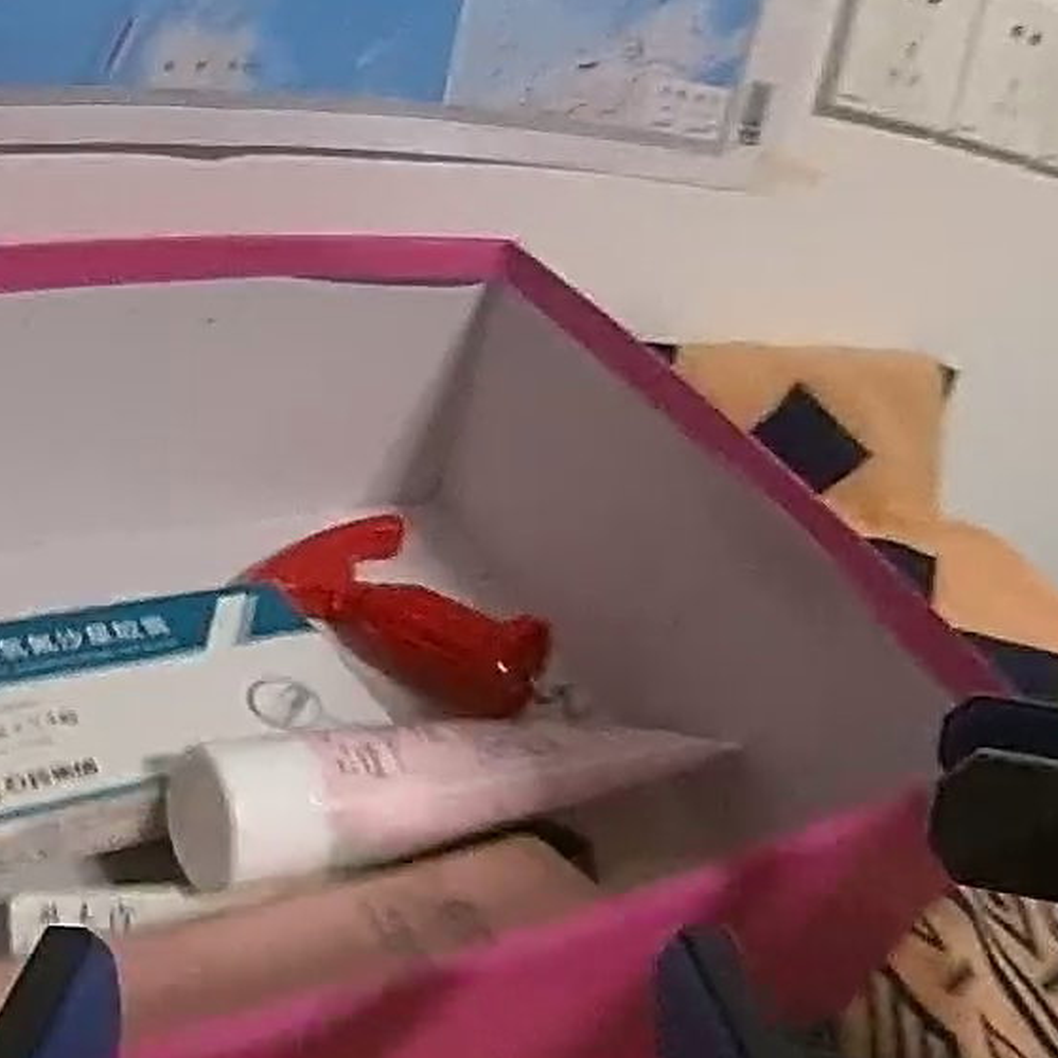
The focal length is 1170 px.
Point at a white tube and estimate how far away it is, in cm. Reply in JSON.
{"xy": [262, 809], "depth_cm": 23.1}
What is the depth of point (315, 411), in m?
0.377
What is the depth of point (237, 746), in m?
0.237
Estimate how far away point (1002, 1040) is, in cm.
27.8
